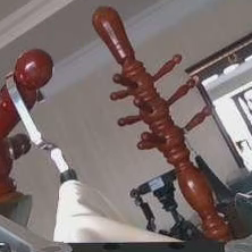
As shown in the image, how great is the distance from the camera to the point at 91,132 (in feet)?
12.868

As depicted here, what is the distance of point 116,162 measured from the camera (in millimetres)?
3859

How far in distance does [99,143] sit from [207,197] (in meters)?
2.654

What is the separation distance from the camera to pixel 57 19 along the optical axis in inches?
119.26

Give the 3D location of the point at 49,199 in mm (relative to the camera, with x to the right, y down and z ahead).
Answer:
(-696, 661, 4075)

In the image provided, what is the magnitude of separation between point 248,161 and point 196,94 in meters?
0.645

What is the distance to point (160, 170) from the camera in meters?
3.728

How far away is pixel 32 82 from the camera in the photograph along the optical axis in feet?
1.136

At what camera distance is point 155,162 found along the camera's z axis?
12.284 feet

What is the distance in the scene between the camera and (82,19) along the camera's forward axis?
323.9 cm

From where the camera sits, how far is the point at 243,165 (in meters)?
3.481

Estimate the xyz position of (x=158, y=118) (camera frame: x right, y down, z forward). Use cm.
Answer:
(9.4, -2.2, 131.4)

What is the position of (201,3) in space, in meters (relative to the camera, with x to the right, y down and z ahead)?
(0.608, -0.987, 3.587)

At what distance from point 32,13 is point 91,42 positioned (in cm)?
92.7

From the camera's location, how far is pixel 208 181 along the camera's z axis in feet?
4.240

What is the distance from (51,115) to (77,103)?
0.917 feet
